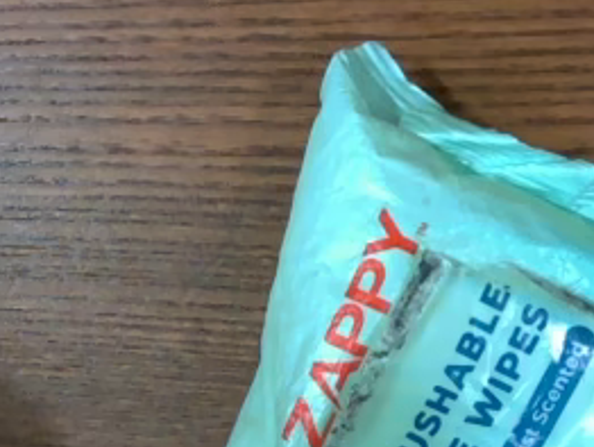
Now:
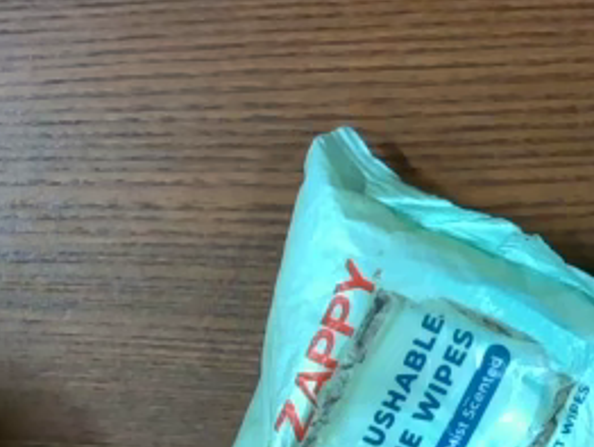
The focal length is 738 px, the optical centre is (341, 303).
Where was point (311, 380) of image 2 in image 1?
[332, 371]
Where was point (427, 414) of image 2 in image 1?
[484, 417]
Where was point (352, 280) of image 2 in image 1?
[388, 238]
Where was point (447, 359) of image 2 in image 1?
[514, 345]
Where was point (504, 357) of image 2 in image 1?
[588, 343]
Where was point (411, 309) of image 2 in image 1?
[467, 278]
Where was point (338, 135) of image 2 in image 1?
[364, 51]
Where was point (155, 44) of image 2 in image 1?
out of view
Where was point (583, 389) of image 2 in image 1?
out of view
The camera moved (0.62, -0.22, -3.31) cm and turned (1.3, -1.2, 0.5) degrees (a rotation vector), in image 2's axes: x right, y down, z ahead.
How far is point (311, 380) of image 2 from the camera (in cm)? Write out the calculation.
Same point in image 1: (332, 371)
Lens distortion: small
Corrected for the turn = (332, 371) rotated by (-1.3, 1.2, -0.5) degrees = (348, 388)
Disparity in x = 348 − 311 = 37 px
Pixels from centre = 348 − 341 = 7 px
Depth = (focal length × move right − pixels from centre × move ahead) ÷ disparity = (738 × 0.62 − 7 × (-3.31)) ÷ 37 = (457.56 − (-23.17)) ÷ 37 = 480.73 ÷ 37 = 13.0 cm
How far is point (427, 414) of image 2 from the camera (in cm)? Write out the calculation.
Same point in image 1: (484, 417)
Lens distortion: small
Corrected for the turn = (484, 417) rotated by (-1.3, 1.2, -0.5) degrees = (502, 433)
Disparity in x = 502 − 427 = 75 px
Pixels from centre = 502 − 341 = 161 px
Depth = (focal length × move right − pixels from centre × move ahead) ÷ disparity = (738 × 0.62 − 161 × (-3.31)) ÷ 75 = (457.56 − (-532.91)) ÷ 75 = 990.47 ÷ 75 = 13.2 cm
